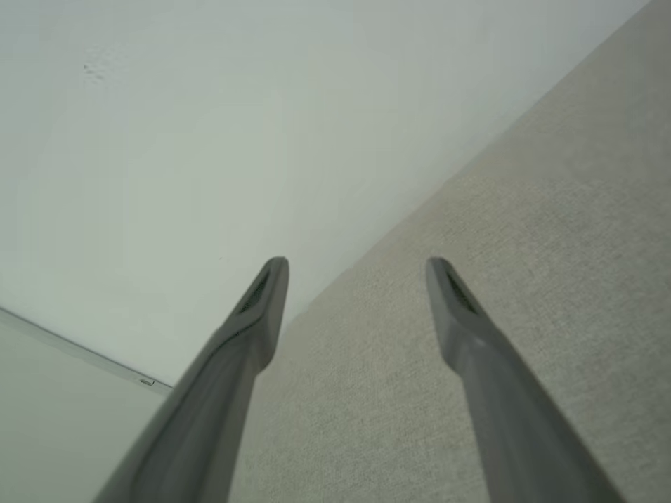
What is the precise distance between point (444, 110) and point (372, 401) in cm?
46.6

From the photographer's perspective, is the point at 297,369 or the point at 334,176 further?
the point at 334,176

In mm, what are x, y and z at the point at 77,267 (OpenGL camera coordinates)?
(-610, -37, -821)

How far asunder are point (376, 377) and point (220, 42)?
1.757 feet

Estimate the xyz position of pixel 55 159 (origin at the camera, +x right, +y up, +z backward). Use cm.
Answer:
(-54.5, 17.8, -66.8)

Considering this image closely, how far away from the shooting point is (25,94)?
0.595 m

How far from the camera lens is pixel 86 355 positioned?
3.240ft

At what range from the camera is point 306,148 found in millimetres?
606

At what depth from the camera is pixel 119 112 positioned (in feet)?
1.977

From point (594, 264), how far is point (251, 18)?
549 millimetres

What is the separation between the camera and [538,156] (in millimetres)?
296

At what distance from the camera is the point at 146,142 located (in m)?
0.631

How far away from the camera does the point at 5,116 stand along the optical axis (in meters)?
0.623

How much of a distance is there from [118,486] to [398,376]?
9.69 inches

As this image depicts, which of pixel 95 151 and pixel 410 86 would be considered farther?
pixel 95 151

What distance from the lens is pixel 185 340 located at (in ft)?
3.082

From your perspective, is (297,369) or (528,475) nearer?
(528,475)

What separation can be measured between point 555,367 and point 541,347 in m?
0.014

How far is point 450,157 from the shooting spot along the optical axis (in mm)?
588

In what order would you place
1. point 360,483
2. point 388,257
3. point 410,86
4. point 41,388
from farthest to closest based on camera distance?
point 41,388, point 410,86, point 388,257, point 360,483

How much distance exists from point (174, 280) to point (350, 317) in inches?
22.59

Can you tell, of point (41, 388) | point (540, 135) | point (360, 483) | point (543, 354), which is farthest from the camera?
point (41, 388)

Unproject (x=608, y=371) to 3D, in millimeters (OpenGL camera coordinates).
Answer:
(136, -60, -160)
